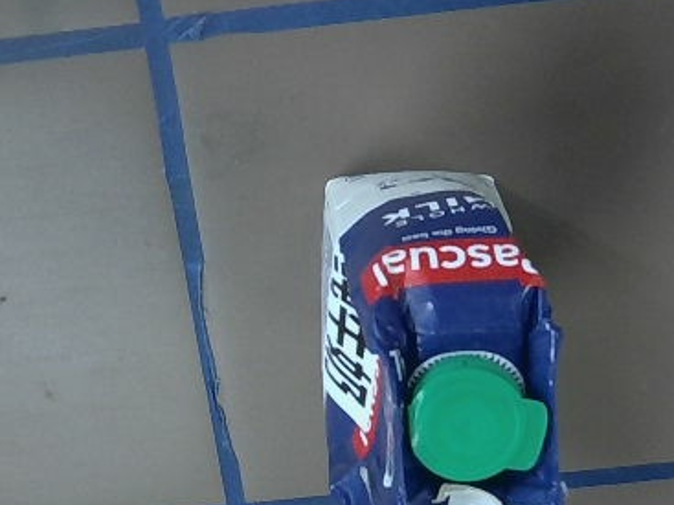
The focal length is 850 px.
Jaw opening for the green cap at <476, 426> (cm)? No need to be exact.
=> Roughly 4 centimetres
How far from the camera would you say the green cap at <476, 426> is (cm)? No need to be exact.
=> Roughly 21 centimetres
